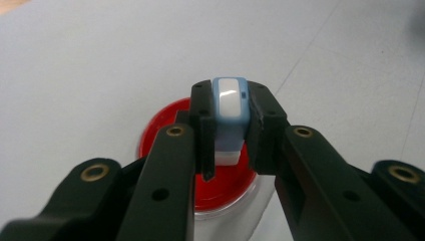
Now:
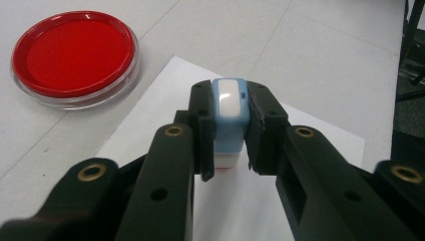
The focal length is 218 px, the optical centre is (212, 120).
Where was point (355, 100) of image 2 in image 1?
out of view
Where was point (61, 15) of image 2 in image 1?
[181, 102]
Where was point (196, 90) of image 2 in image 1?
on the gripper
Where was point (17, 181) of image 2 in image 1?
out of view
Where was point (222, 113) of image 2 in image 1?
moved
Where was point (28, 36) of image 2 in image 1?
[151, 128]
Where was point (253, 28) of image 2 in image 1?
[383, 112]
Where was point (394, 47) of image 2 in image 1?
out of view
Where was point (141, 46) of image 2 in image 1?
hidden
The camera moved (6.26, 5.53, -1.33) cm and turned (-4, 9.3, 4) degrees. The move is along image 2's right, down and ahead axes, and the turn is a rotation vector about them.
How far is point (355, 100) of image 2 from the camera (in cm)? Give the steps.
In image 1: out of view, so can't triangulate
Depth by eye ≈ 16.4 cm
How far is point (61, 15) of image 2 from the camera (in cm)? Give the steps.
In image 1: (181, 102)
Lens distortion: small
With the camera's turn undone = (181, 102) rotated by (4, -9.3, -4) degrees = (142, 89)
Shift in x = 142 − 61 = 81 px
Pixels from centre = 142 − 212 = -70 px
Depth = (focal length × move right − pixels from centre × move ahead) / shift = (218 × 6.26 − (-70) × (-1.33)) / 81 = (1364.68 − 93.1) / 81 = 1271.58 / 81 = 15.7 cm
